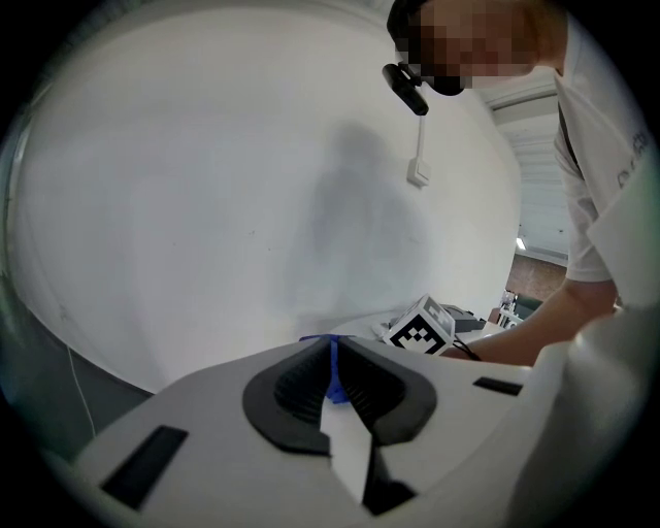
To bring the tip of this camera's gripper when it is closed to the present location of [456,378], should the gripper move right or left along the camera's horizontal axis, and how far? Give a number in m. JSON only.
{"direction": "right", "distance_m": 0.047}

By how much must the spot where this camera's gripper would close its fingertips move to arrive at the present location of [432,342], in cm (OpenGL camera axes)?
(11.7, -4.7, -4.9)

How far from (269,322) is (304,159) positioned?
1.729 feet

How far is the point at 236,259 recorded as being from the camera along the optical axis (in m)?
0.417

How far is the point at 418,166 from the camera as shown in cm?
47.2

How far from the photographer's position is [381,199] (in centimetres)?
50.5

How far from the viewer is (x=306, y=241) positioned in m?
0.464

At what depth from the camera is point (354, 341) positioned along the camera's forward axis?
0.096m

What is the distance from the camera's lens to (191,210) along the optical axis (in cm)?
35.0

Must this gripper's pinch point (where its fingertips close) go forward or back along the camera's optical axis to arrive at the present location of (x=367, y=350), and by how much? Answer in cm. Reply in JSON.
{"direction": "back", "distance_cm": 2.6}

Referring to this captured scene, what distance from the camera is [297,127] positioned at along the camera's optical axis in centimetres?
37.9

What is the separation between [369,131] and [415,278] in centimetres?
61.2

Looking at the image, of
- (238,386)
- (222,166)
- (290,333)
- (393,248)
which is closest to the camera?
(238,386)

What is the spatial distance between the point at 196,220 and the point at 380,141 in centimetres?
64.5

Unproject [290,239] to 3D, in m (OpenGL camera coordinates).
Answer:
(-0.119, 0.063, -0.448)

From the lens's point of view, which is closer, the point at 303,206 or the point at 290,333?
the point at 303,206

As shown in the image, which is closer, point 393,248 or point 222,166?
point 222,166

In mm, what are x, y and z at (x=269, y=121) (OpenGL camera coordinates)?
(-181, 417, -352)

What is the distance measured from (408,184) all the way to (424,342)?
56.7 cm

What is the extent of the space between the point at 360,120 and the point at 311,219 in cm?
39.2

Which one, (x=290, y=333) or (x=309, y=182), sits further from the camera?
(x=290, y=333)

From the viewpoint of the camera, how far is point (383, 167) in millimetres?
482

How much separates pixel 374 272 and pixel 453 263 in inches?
20.59

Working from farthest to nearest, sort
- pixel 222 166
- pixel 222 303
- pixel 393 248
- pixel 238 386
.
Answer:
pixel 393 248 → pixel 222 303 → pixel 222 166 → pixel 238 386

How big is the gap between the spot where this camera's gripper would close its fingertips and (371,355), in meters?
0.036

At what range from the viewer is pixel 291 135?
38.1 centimetres

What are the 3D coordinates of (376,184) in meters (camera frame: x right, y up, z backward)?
(0.157, 0.263, -0.488)
